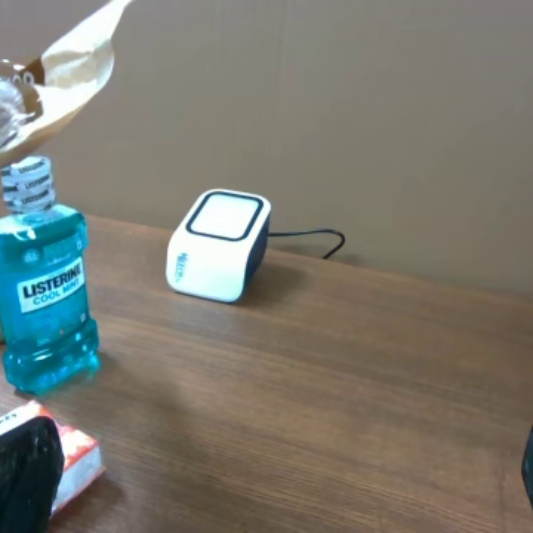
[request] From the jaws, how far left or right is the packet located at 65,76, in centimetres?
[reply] left by 10.1
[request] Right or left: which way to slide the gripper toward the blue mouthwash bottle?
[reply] left
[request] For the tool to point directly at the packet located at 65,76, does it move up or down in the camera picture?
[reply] up
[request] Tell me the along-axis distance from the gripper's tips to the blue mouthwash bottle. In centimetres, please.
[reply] 22.8
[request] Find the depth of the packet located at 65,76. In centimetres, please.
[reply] 21.0
